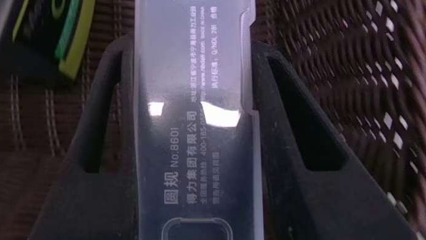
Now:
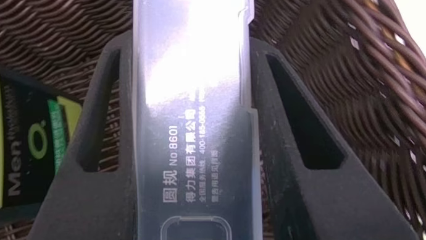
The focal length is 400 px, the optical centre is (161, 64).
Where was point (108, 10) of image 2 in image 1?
out of view
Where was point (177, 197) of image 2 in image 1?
moved
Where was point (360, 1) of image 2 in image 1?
out of view
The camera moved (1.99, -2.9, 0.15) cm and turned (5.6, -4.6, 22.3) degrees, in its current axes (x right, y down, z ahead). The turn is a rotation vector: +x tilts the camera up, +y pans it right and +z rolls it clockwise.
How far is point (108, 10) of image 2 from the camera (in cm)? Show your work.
Match in image 1: out of view, so can't triangulate
Depth by eye ≈ 23.4 cm
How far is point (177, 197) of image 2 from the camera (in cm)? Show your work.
Match in image 1: it moved, so can't triangulate
Depth by eye ≈ 14.2 cm
